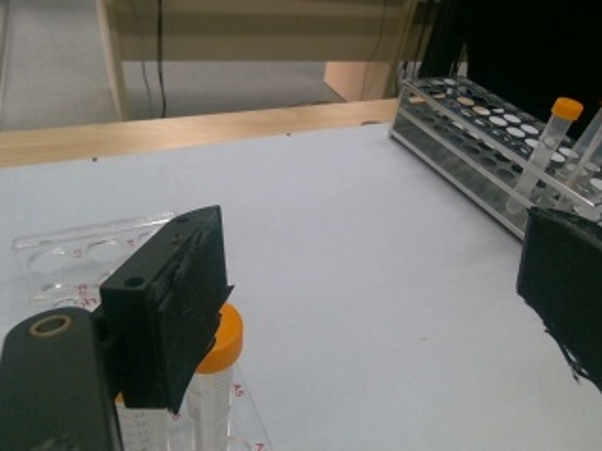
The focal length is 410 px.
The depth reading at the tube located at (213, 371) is 12.6cm.
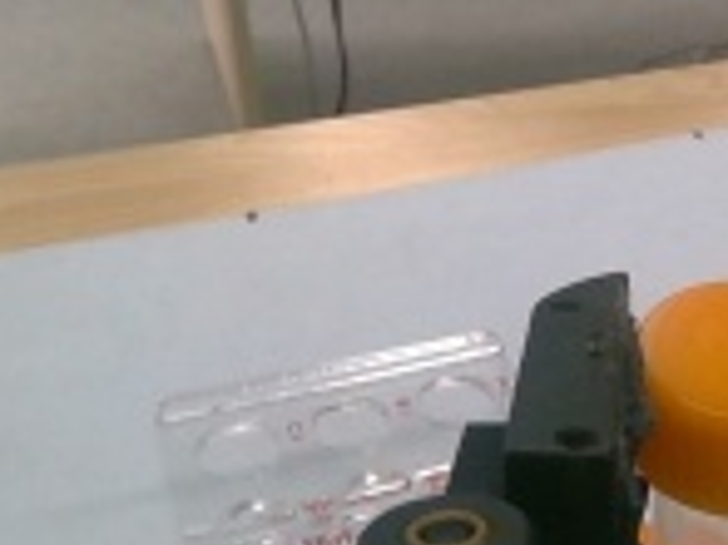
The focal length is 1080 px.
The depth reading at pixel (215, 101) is 201.1cm.
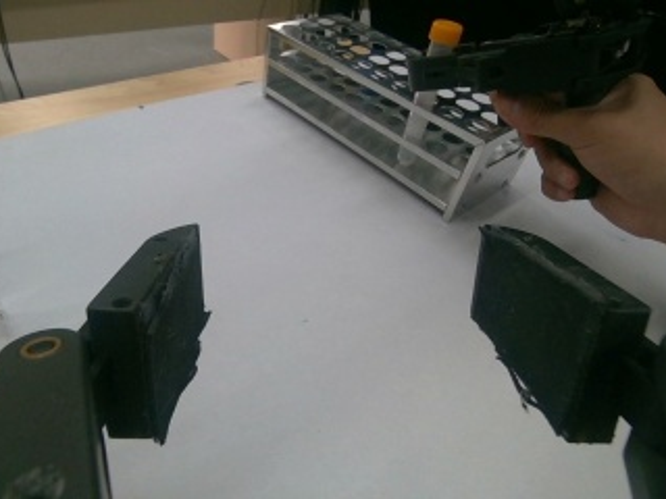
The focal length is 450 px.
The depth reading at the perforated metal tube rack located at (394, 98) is 36.2cm.
